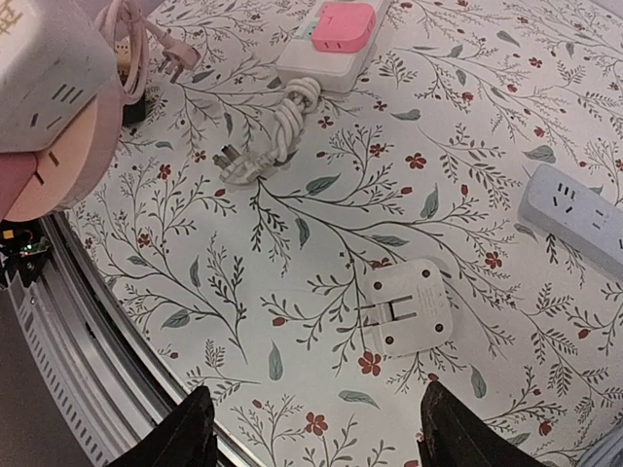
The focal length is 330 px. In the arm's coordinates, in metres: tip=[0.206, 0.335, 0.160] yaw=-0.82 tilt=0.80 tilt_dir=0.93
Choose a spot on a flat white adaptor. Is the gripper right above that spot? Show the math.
Flat white adaptor: pixel (407, 309)
Where the gripper would land: (353, 370)
Gap right in the picture ≈ 0.040 m
Gap up in the picture ≈ 0.042 m
Picture right, in the arm's axes = (cos(yaw), sin(yaw)) = (cos(-0.82), sin(-0.82)) = (0.682, -0.731)
Picture up, in the arm's axes = (-sin(yaw), cos(yaw)) = (0.731, 0.682)
Move = gap right × picture right + gap up × picture up = 0.040 × (0.682, -0.731) + 0.042 × (0.731, 0.682) = (0.058, -0.001) m
Goal = tip + move = (0.206, 0.335) + (0.058, -0.001) = (0.264, 0.334) m
Distance to move = √(0.058² + (-0.001)²) = 0.058 m
Lined up (within 0.02 m)? 0.058 ≥ 0.02, so no
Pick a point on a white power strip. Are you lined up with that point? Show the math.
White power strip: pixel (326, 66)
Where the gripper would land: (353, 370)
Gap right in the picture ≈ -0.006 m
Gap up in the picture ≈ 0.262 m
Picture right, in the arm's axes = (cos(yaw), sin(yaw)) = (cos(-0.82), sin(-0.82)) = (0.682, -0.731)
Picture up, in the arm's axes = (-sin(yaw), cos(yaw)) = (0.731, 0.682)
Move = gap right × picture right + gap up × picture up = -0.006 × (0.682, -0.731) + 0.262 × (0.731, 0.682) = (0.187, 0.183) m
Goal = tip + move = (0.206, 0.335) + (0.187, 0.183) = (0.393, 0.518) m
Distance to move = √(0.187² + 0.183²) = 0.262 m
Lined up (within 0.02 m)? 0.262 ≥ 0.02, so no
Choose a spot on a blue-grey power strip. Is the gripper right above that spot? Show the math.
Blue-grey power strip: pixel (574, 209)
Where the gripper would land: (353, 370)
Gap right in the picture ≈ 0.183 m
Gap up in the picture ≈ 0.099 m
Picture right, in the arm's axes = (cos(yaw), sin(yaw)) = (cos(-0.82), sin(-0.82)) = (0.682, -0.731)
Picture up, in the arm's axes = (-sin(yaw), cos(yaw)) = (0.731, 0.682)
Move = gap right × picture right + gap up × picture up = 0.183 × (0.682, -0.731) + 0.099 × (0.731, 0.682) = (0.197, -0.066) m
Goal = tip + move = (0.206, 0.335) + (0.197, -0.066) = (0.403, 0.269) m
Distance to move = √(0.197² + (-0.066)²) = 0.208 m
Lined up (within 0.02 m)? 0.208 ≥ 0.02, so no
